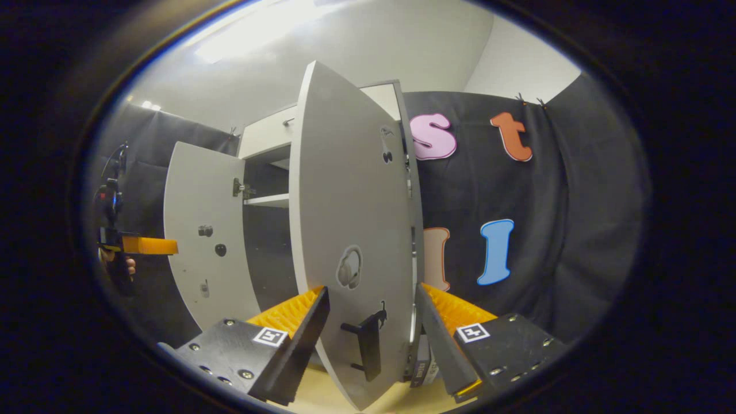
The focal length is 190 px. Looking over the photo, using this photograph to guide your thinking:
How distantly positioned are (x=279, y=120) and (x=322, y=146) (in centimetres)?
43.9

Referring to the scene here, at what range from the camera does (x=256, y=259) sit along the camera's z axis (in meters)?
0.51

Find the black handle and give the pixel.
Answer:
(368, 345)

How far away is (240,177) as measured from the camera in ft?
1.55

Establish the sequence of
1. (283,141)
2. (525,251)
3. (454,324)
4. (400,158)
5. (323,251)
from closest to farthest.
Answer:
(454,324), (323,251), (400,158), (283,141), (525,251)

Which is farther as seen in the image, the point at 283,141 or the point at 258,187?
the point at 258,187

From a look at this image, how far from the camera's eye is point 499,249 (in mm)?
571

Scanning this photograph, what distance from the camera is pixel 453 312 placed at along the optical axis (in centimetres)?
9.1

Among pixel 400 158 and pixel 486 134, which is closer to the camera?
pixel 400 158

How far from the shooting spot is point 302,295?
0.390ft

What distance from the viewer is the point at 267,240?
584 millimetres

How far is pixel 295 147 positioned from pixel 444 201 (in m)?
0.59

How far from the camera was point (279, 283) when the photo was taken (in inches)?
23.68

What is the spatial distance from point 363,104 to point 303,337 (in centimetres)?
31.7

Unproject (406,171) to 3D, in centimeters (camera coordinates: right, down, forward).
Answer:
(7.9, -9.4, 36.9)

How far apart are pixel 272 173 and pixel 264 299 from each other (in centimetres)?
52.9

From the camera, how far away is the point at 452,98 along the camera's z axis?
0.64 meters

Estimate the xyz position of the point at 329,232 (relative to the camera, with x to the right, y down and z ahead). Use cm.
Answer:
(-3.6, 2.2, 16.6)
